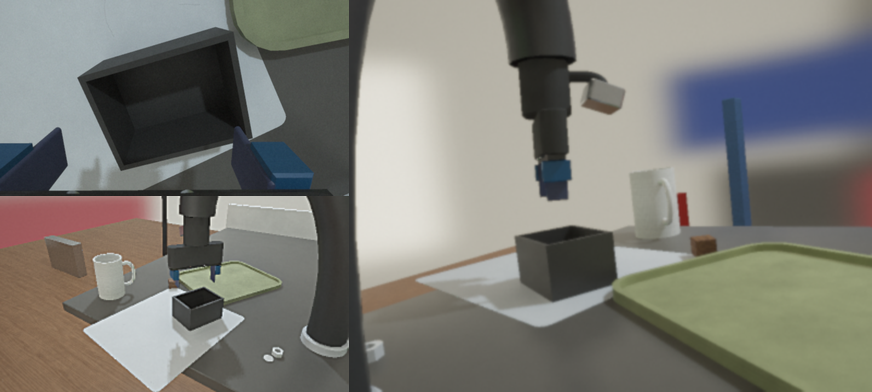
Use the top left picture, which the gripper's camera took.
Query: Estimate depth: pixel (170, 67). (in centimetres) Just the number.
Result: 19.6
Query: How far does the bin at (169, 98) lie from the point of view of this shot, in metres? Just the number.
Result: 0.206
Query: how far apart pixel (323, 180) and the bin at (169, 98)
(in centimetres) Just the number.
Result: 20.4
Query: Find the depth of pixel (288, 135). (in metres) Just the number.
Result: 0.227
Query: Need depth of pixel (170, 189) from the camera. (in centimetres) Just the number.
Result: 25.1
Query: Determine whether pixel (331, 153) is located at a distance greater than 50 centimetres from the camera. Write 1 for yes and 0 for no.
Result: 0
